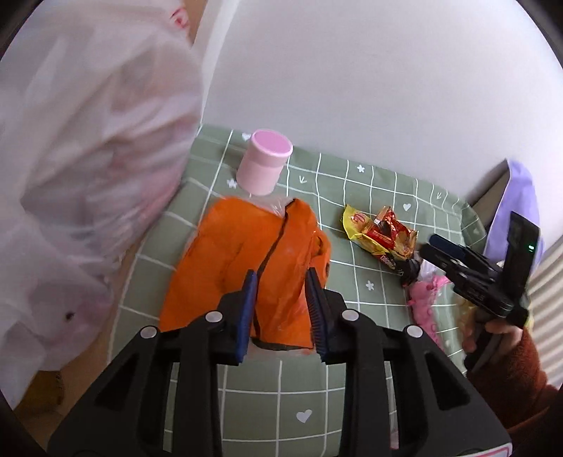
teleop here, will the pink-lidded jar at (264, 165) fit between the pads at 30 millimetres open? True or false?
false

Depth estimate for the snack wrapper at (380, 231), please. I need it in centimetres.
29.0 centimetres.

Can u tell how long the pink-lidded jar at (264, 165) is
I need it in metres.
I'd say 0.087 metres.

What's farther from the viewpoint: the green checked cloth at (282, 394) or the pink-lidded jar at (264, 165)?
The pink-lidded jar is further.

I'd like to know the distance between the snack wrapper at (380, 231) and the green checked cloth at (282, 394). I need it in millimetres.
I'd say 245 millimetres.

